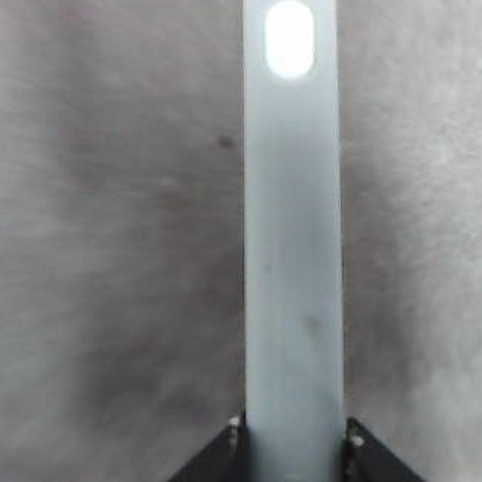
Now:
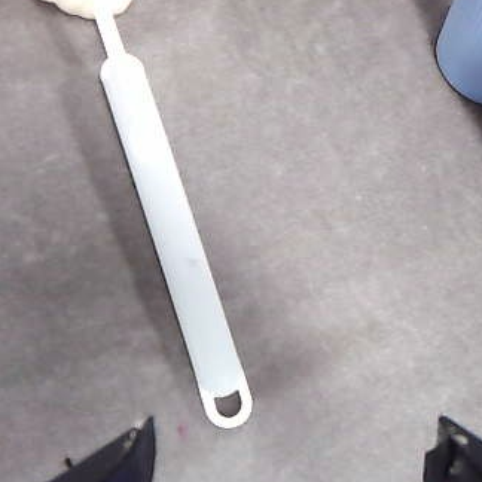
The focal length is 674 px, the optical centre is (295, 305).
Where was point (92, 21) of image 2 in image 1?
out of view
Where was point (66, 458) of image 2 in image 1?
out of view
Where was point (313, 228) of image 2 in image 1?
[477, 255]
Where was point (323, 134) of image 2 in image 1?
out of view
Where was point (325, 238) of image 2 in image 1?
out of view
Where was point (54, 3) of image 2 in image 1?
out of view
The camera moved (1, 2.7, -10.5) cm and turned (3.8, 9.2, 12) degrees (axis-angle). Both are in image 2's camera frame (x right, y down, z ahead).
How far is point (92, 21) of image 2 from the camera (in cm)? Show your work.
Match in image 1: out of view, so can't triangulate
Estimated depth ≈ 31.9 cm
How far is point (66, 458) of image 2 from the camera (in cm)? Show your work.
Match in image 1: out of view, so can't triangulate
Estimated depth ≈ 25.4 cm
